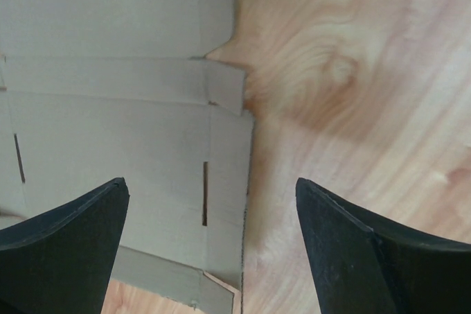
Is the cardboard seen at x=102, y=104 beyond where the jaws end up after a 7.2 inches advance along their pointing direction? -> no
lateral delta fingertips to the cardboard seen at x=102, y=104 -> left by 3 inches
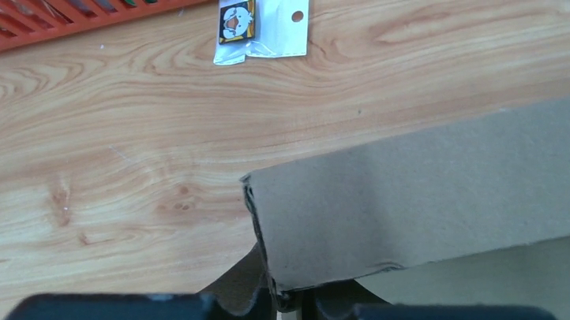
Is the small packet seen at x=262, y=24 beyond where the jaws end up after a 8 inches advance along their pointing direction? -> no
lateral delta fingertips to the cardboard seen at x=499, y=181 -> right by 2 inches
